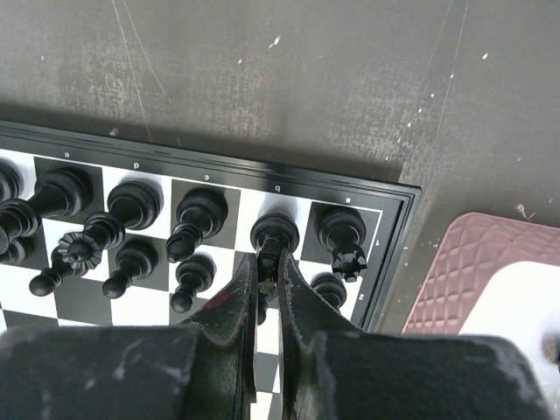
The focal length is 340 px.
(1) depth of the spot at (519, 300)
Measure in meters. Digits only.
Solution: 0.212
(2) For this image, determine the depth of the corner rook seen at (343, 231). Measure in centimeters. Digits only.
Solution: 16.1
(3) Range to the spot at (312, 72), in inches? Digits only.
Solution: 6.5
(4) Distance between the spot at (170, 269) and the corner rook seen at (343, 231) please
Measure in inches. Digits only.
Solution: 3.9
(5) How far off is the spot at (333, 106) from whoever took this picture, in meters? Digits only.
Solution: 0.172
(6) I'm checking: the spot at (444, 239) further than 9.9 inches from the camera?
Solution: No
